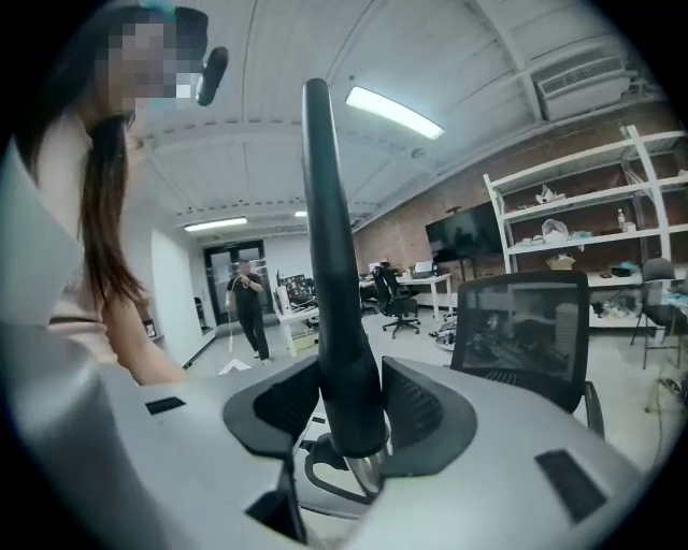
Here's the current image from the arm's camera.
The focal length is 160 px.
**Of pixel (469, 250) and pixel (263, 194), which one is farther from the camera?**
Pixel (263, 194).

**What's the difference between how far pixel (294, 160) is and how far pixel (235, 154) is from the camera?**
0.52 m.

**Let me check the distance from pixel (235, 154) to pixel (226, 211).**
1.79 m.

**What depth would a depth sensor at the camera report for pixel (377, 331)?**
2.90 m.

**Depth to pixel (226, 211), please.**
3.02 m.

**Compute the depth of pixel (429, 167) in camera coordinates.**
2.57 m.

